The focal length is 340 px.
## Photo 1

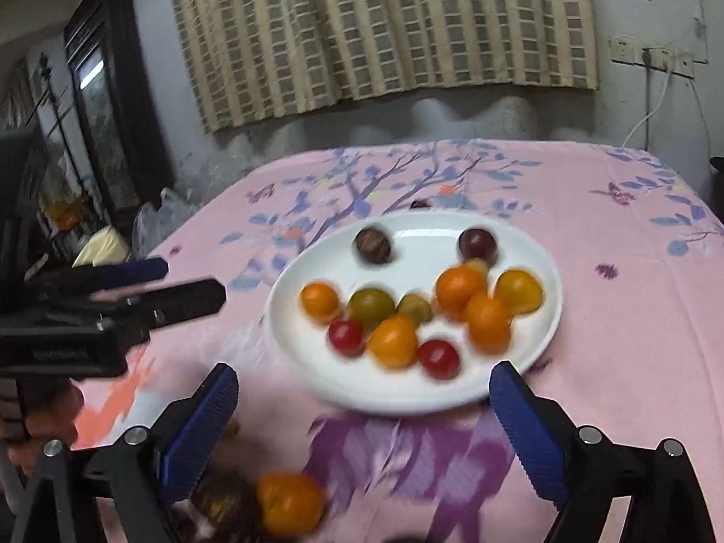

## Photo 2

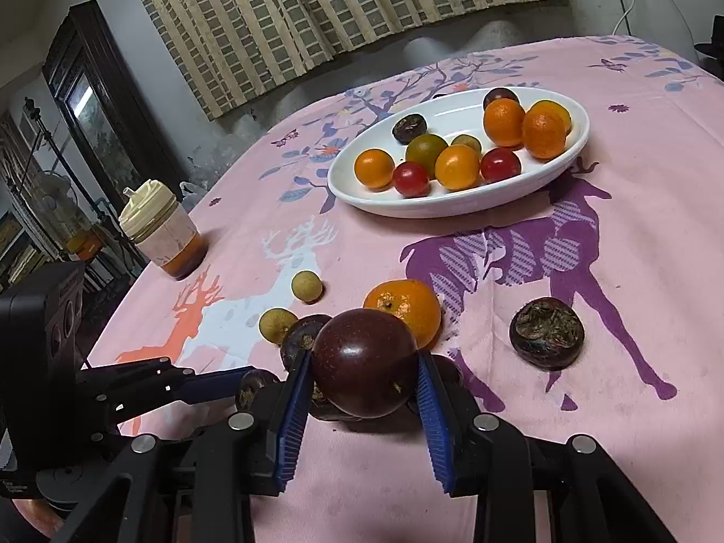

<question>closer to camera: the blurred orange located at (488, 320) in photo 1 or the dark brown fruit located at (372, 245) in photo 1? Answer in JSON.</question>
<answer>{"value": "blurred orange"}</answer>
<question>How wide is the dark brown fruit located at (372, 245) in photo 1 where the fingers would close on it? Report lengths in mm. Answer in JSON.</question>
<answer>{"value_mm": 39}</answer>
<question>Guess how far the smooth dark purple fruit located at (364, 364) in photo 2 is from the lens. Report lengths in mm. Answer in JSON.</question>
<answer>{"value_mm": 108}</answer>
